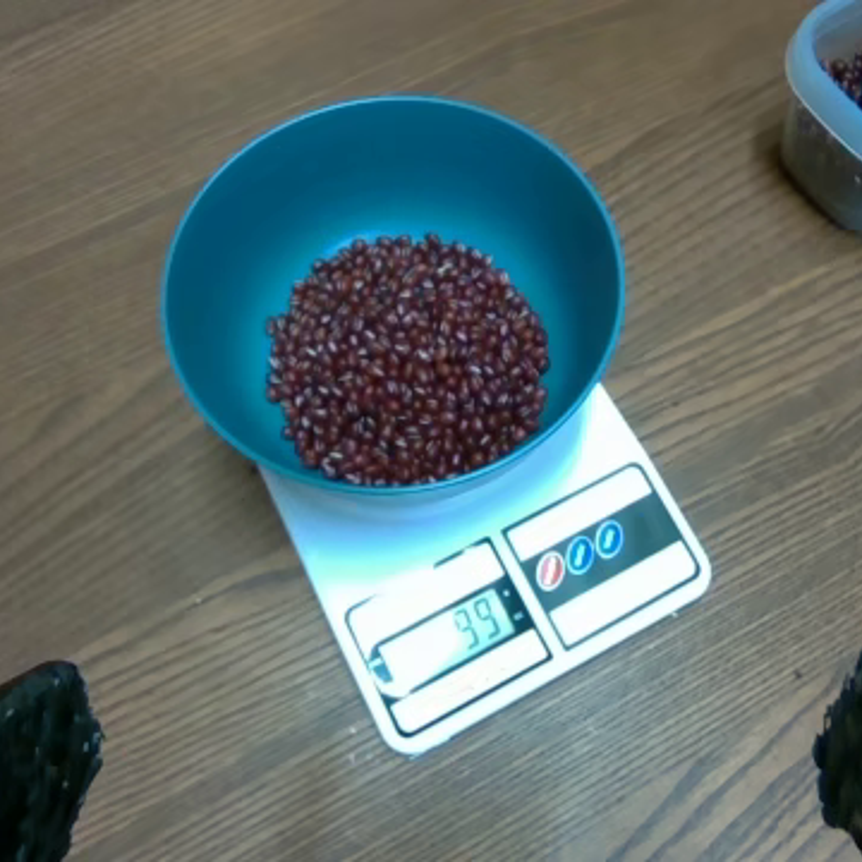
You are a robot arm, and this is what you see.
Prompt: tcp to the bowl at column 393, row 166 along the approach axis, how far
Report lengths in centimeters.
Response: About 28.4cm

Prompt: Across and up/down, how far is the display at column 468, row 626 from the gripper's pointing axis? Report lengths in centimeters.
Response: 0.2cm left; 13.9cm down

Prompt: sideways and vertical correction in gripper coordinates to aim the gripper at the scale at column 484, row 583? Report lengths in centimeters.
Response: 0.5cm right; 12.7cm down

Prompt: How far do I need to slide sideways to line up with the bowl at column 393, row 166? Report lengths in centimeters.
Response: 3.5cm left

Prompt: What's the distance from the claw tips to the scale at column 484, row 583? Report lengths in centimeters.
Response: About 23.1cm

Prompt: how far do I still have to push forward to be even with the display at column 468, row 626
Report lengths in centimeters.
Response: About 18.1cm

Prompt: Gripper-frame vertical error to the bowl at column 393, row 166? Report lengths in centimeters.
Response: 2.7cm up

